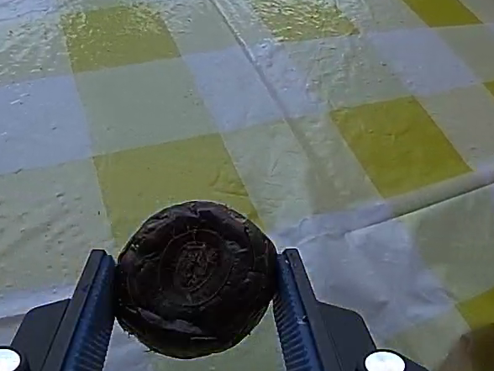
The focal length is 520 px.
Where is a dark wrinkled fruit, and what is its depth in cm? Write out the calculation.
Pixel: (197, 277)
Opposite edges: (144, 343), (244, 217)
Size in the image = √((244 - 144)² + (343 - 217)²) = 161 px
True size ≈ 3.8 cm
Depth = focal length · true size / size in the image = 520 · 3.8 / 161 = 12.3 cm
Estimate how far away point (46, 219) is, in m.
0.195
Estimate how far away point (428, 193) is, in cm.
21.8
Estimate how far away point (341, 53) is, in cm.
28.4
